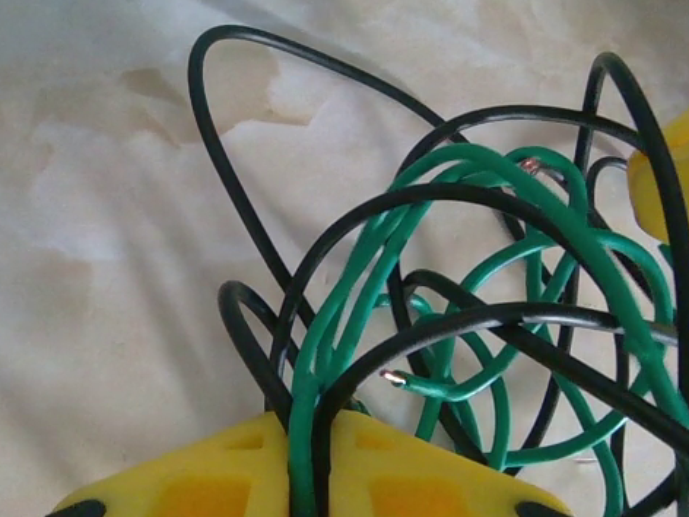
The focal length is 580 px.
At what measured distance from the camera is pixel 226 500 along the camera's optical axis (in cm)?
7.2

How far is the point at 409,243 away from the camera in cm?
15.1

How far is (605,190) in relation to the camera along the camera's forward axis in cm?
19.4

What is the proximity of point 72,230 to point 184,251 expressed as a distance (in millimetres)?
23

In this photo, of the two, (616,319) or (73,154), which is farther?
(73,154)

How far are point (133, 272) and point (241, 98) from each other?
51mm

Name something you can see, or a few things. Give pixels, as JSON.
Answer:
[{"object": "green cable", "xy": [308, 389]}]

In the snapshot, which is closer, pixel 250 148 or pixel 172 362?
pixel 172 362

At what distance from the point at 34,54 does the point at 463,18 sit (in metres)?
0.13

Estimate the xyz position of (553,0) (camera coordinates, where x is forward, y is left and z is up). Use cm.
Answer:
(20.9, -7.6, 9.4)

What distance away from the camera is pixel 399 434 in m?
0.08

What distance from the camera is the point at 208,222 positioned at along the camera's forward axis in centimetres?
12.7

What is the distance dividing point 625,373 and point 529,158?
0.239 feet

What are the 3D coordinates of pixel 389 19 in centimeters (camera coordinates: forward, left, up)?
(16.8, -1.3, 7.1)

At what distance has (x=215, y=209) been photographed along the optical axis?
12.9 centimetres

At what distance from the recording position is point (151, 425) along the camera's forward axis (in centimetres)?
11.1

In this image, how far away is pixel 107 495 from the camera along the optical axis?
66mm
